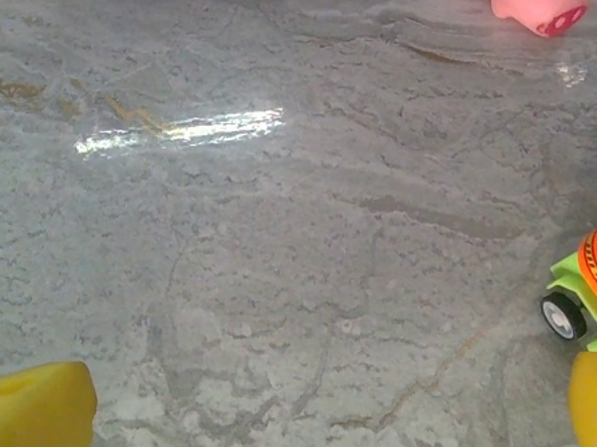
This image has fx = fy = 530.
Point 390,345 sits 143 millimeters from the camera.
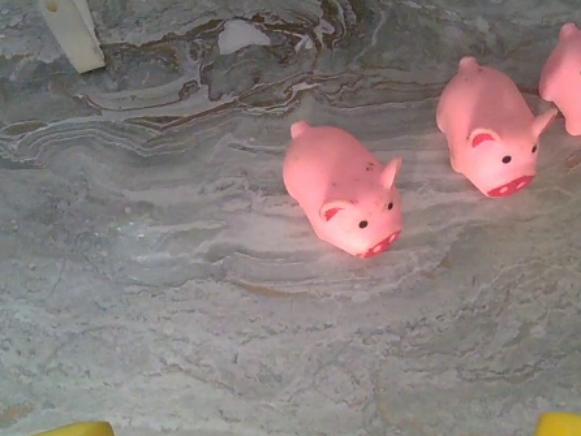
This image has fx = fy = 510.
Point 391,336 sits 168 millimeters from the camera.
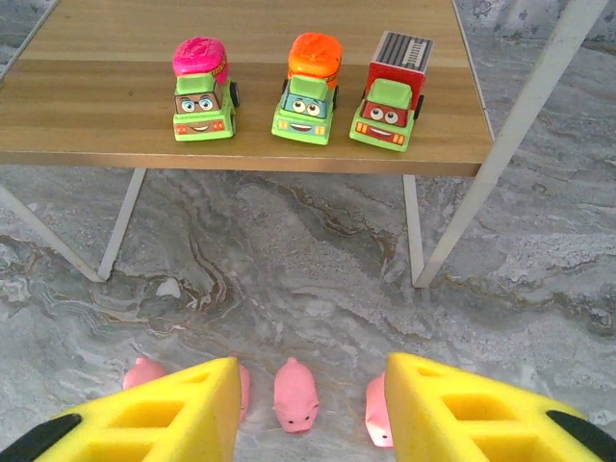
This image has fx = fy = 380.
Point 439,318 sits 315 millimeters from the camera.
